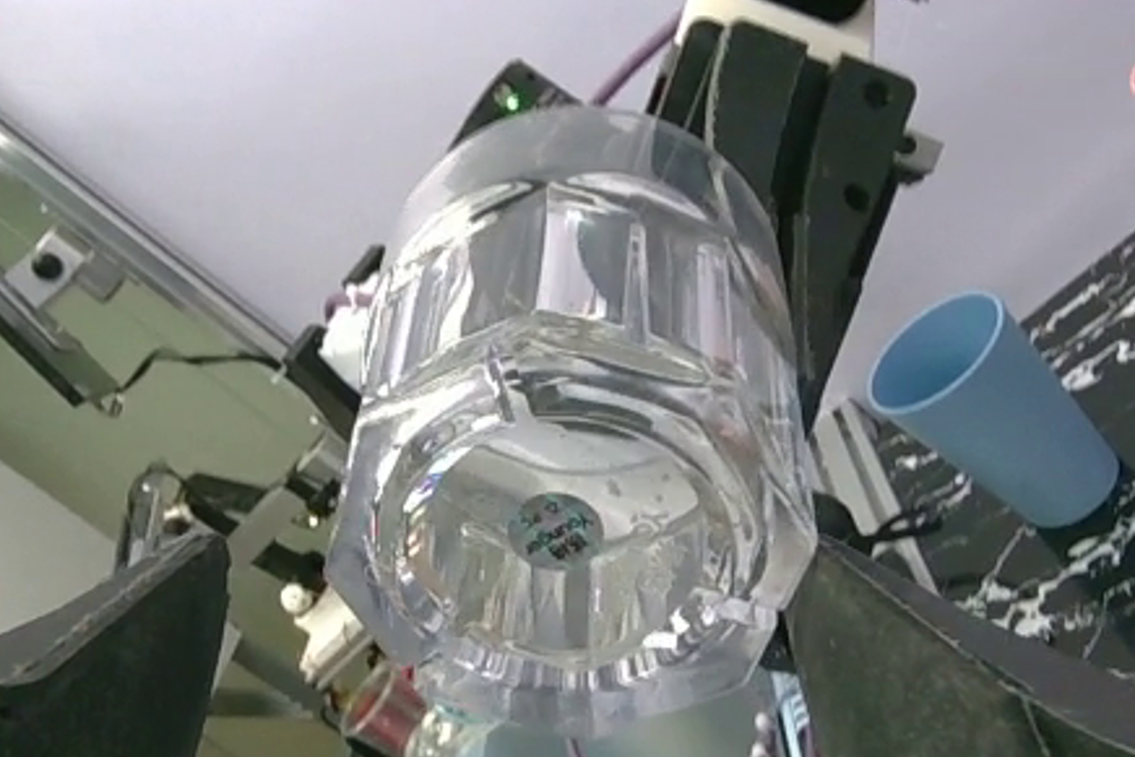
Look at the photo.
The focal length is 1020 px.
Operator: i wonder if the blue cup is wider than 18 centimetres
Robot: No
Operator: Please tell me how long the blue cup is.
Robot: 14.4 centimetres
